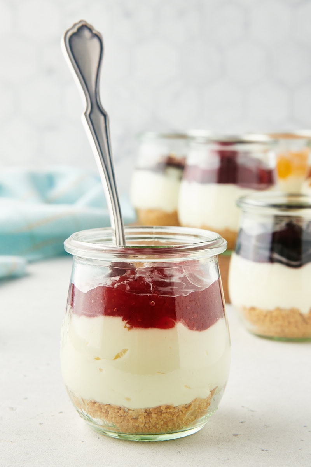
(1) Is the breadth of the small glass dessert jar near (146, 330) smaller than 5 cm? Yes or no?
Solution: no
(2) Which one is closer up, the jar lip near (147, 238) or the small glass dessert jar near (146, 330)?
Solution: the small glass dessert jar
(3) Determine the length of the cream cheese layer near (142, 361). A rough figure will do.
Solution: 7 cm
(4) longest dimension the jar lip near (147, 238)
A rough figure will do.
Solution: 7 cm
